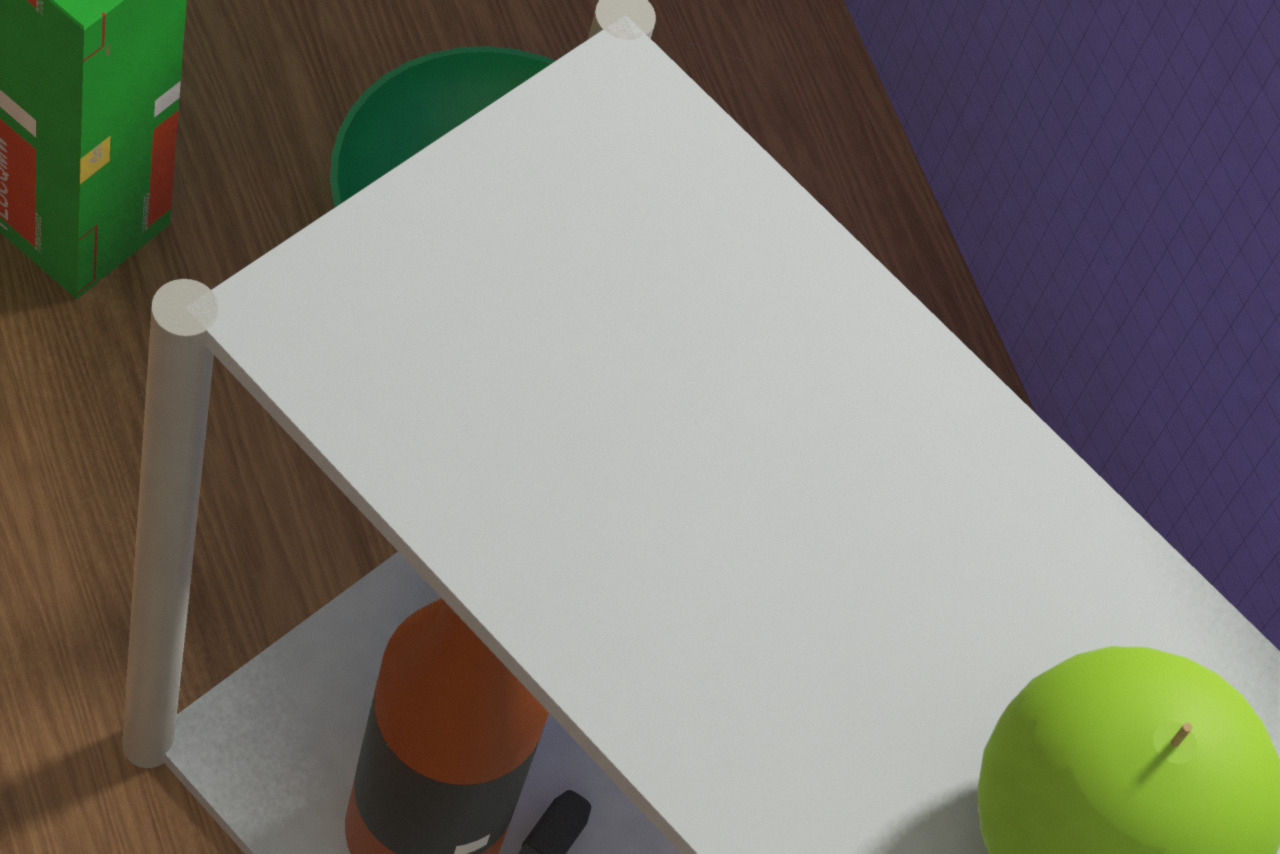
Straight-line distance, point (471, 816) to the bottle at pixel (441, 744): 0.059 m.
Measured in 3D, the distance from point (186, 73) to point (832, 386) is 0.496 m.
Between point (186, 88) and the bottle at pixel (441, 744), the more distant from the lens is point (186, 88).
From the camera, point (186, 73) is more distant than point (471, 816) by 0.245 m.
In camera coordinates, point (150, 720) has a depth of 1.136 m.
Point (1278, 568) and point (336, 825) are 0.366 m apart.
